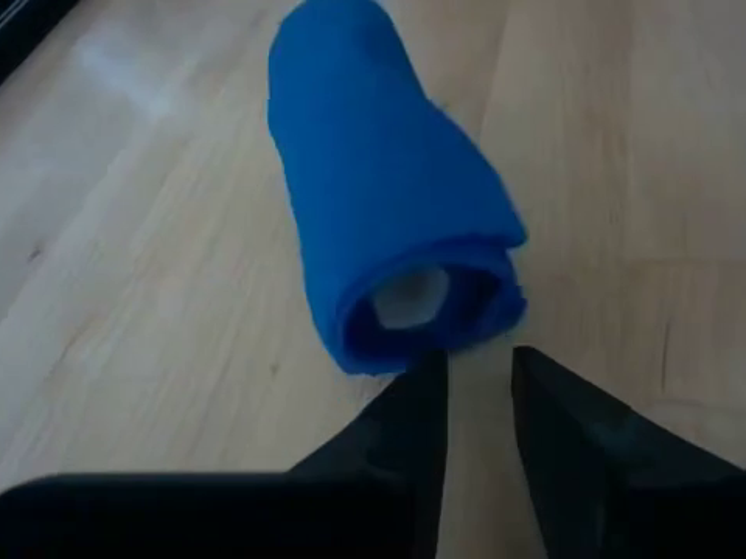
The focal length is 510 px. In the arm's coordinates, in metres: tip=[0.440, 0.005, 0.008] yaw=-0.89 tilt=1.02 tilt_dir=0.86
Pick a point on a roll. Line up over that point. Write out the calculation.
Roll: pixel (407, 224)
Where the gripper would land: (486, 383)
Offset right in the image ≈ -0.006 m
Offset up in the image ≈ 0.015 m
Image right, in the arm's axes = (cos(yaw), sin(yaw)) = (cos(-0.89), sin(-0.89)) = (0.629, -0.777)
Image up, in the arm's axes = (-sin(yaw), cos(yaw)) = (0.777, 0.629)
Move = offset right × image right + offset up × image up = -0.006 × (0.629, -0.777) + 0.015 × (0.777, 0.629) = (0.008, 0.014) m
Goal = tip + move = (0.440, 0.005) + (0.008, 0.014) = (0.448, 0.019) m
Distance to move = √(0.008² + 0.014²) = 0.016 m
Already lined up (within 0.02 m)? 0.016 < 0.02, so yes
